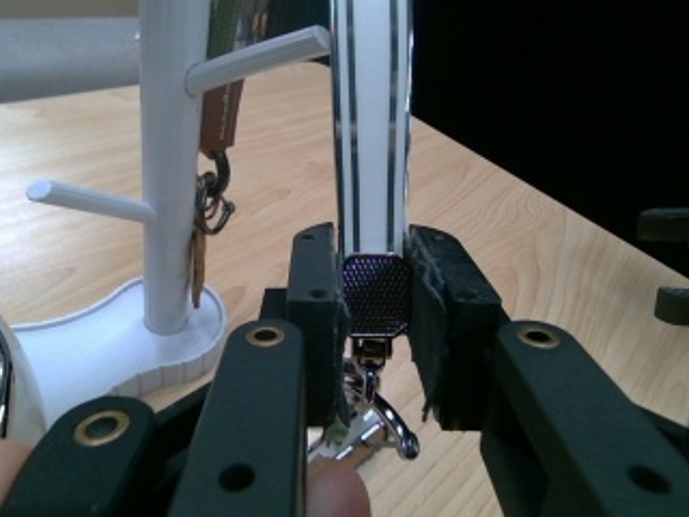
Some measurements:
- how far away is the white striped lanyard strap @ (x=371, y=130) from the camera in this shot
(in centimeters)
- roughly 9.9 centimeters
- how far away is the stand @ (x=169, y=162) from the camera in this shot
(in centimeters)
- roughly 16.0 centimeters
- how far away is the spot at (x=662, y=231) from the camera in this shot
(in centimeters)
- roughly 36.2 centimeters
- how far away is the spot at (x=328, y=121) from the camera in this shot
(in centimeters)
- roughly 46.4 centimeters
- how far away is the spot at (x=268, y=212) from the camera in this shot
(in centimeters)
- roughly 32.8 centimeters
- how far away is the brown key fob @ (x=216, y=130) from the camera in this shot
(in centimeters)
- roughly 16.7 centimeters
